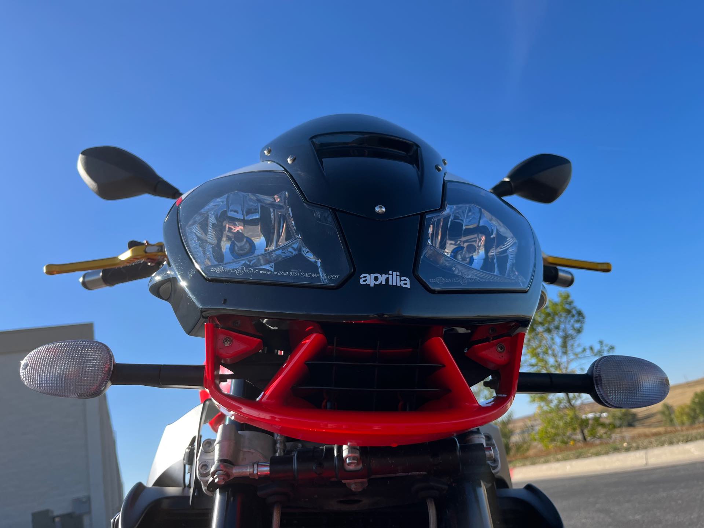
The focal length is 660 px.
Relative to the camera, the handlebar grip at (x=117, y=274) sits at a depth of 93 centimeters.
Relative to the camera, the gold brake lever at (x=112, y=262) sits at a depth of 87 centimeters.
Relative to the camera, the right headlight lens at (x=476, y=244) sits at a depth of 71 centimeters.
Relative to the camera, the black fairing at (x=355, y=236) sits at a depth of 65 centimeters.
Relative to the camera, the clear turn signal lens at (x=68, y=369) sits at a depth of 66 centimeters.
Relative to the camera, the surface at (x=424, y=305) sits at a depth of 62 centimeters.
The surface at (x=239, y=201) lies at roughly 70 centimeters from the camera.
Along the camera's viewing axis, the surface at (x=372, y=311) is 60 centimeters out.
